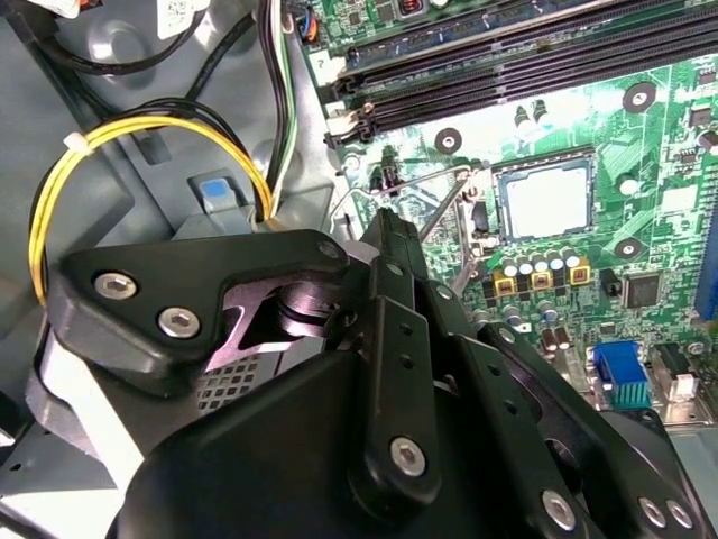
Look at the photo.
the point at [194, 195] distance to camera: 237 millimetres
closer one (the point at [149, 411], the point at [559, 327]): the point at [149, 411]
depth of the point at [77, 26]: 189 millimetres
